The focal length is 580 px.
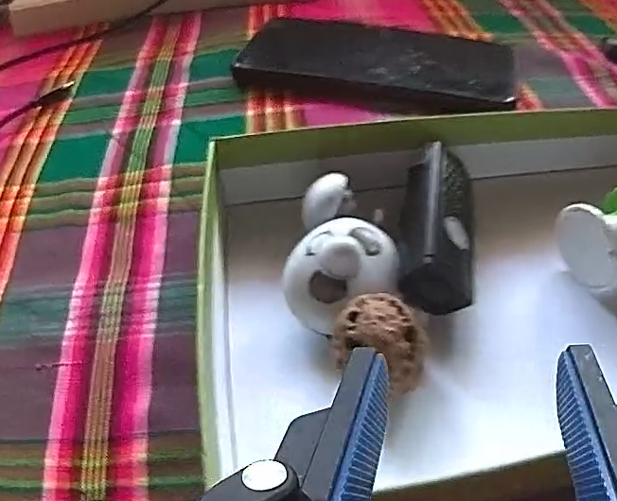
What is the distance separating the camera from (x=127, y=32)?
0.394m

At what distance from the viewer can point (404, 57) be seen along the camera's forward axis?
0.317m

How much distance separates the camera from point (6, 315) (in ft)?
0.720

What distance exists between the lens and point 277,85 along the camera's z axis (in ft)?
1.027

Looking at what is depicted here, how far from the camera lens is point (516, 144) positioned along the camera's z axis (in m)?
0.237

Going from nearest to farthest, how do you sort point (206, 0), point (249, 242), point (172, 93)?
point (249, 242) < point (172, 93) < point (206, 0)

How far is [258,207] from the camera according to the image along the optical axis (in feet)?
0.810

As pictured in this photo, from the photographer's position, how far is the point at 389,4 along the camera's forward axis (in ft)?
1.318

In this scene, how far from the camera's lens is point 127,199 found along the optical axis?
261 millimetres

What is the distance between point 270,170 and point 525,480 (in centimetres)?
15.5

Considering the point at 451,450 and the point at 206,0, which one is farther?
the point at 206,0

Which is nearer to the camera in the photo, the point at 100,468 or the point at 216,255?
the point at 100,468

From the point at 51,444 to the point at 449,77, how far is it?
0.260m

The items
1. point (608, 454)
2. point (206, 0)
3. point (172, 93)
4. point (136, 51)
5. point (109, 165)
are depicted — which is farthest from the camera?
point (206, 0)

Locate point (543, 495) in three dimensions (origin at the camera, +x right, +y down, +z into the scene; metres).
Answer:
(0.066, 0.075, 0.153)

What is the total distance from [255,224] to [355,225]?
0.167 feet

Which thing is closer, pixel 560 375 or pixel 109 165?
pixel 560 375

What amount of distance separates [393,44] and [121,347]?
0.755ft

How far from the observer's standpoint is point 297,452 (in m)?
0.092

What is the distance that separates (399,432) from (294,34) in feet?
0.833

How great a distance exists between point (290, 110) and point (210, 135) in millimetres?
44

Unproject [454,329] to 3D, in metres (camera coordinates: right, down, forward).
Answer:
(0.050, 0.028, 0.197)

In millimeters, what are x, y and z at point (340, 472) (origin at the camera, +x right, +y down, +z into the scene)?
(4, 34, 86)
